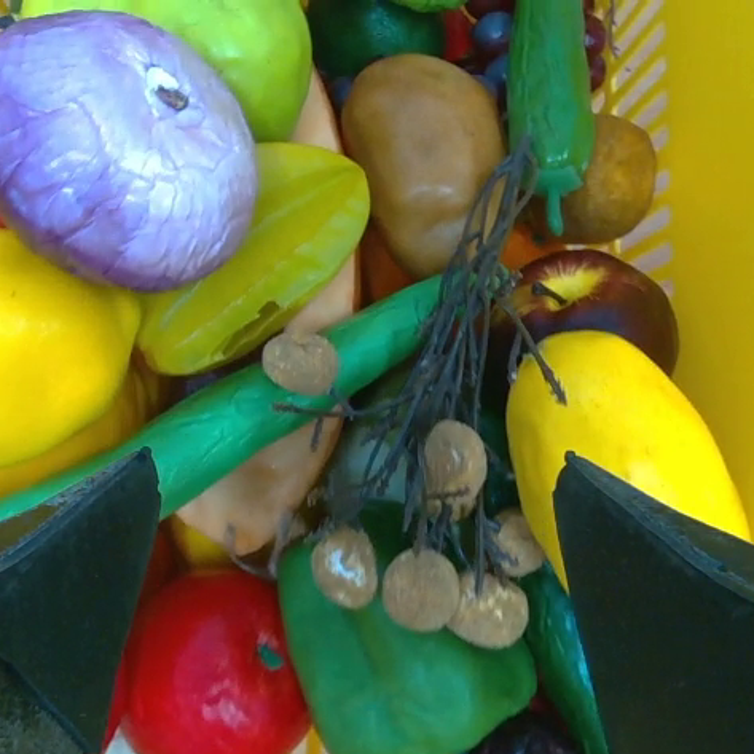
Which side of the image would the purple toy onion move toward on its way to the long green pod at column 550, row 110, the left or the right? right
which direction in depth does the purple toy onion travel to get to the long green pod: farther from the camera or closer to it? farther
